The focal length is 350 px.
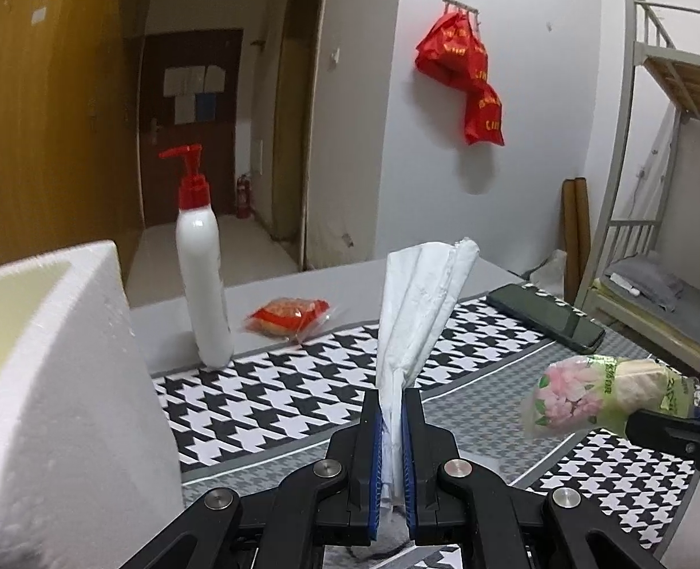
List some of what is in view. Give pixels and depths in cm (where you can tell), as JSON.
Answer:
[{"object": "mat", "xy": [285, 396], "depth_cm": 28.8}, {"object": "foam box", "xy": [33, 379]}, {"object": "folded white towel", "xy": [422, 311], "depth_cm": 13.3}]

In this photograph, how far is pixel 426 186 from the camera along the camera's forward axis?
4.766ft

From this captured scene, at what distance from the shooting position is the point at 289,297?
0.448 m

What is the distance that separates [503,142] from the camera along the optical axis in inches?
57.22

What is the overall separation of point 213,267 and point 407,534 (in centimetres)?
24.6

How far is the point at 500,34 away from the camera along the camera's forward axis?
125.0 cm

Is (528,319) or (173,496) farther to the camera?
(528,319)

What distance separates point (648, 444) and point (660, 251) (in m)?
2.264

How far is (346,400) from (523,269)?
2.053 metres

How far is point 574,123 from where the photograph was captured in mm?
1718

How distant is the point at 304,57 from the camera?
2.284 meters

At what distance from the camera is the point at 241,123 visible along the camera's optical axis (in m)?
3.319

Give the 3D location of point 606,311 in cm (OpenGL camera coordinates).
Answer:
(102.9, -9.5, -114.8)

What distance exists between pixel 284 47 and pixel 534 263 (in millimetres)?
2406

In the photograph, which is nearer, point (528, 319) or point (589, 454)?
point (589, 454)

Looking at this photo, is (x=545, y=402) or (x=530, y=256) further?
(x=530, y=256)

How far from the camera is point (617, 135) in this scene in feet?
3.128

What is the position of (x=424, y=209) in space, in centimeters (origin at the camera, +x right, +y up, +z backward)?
(32.0, 33.0, -149.8)
